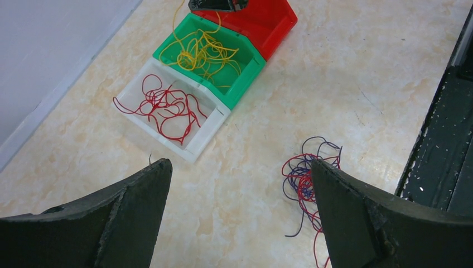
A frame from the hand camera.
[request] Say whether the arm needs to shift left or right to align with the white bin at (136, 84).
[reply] left
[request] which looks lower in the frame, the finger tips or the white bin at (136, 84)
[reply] the finger tips
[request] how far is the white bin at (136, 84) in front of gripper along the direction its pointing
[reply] approx. 0.281 m
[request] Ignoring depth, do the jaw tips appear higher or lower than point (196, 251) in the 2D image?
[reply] higher
